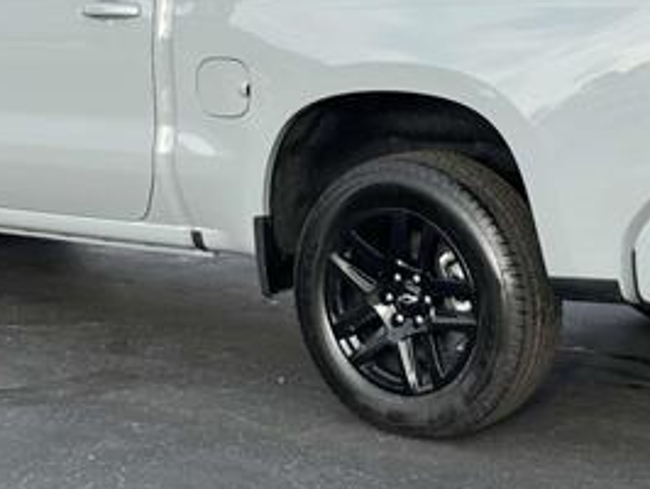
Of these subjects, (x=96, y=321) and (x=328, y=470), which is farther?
(x=96, y=321)

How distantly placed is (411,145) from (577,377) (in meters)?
1.13

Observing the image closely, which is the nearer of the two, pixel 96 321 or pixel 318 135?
pixel 318 135

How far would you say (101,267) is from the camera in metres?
7.28

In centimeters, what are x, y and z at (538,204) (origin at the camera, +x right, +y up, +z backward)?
(60, 11, -442)

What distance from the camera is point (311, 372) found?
557 cm

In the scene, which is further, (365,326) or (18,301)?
(18,301)

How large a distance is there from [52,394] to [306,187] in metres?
1.09

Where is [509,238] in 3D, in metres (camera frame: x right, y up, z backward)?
(0.52, 0.02, -4.50)

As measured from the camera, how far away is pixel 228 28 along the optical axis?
4.94 metres

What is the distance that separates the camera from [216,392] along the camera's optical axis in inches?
210

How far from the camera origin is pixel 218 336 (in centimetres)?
607

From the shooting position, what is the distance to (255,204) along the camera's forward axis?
16.5 feet

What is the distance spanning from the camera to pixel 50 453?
4682 millimetres

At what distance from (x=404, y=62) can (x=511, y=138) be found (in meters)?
0.40

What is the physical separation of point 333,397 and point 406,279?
0.64 metres

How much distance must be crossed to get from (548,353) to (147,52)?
1.63m

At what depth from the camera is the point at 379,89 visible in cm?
464

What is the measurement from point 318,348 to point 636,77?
4.49ft

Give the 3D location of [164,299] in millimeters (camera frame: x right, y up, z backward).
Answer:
(-675, -230, -6671)

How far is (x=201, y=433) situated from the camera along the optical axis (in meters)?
4.89
